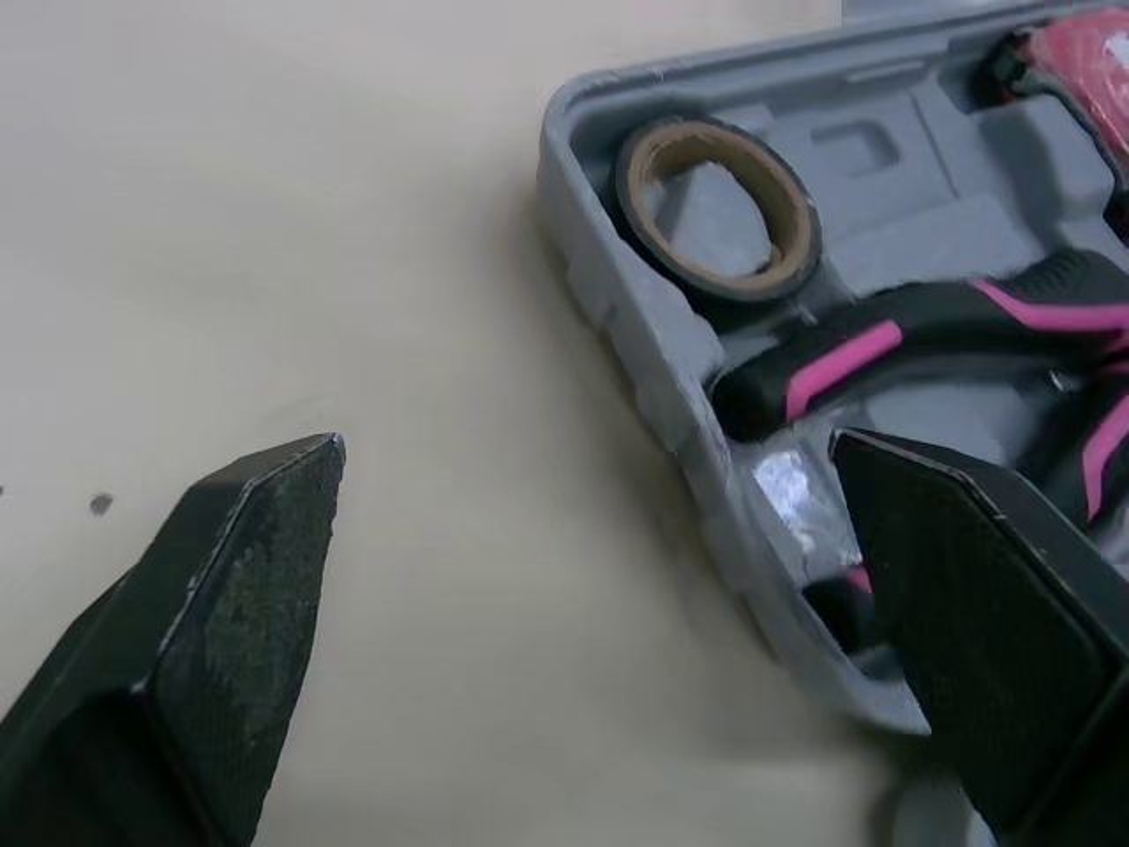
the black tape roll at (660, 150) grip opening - 4.4 cm
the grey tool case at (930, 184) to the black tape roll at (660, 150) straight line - 7.3 cm
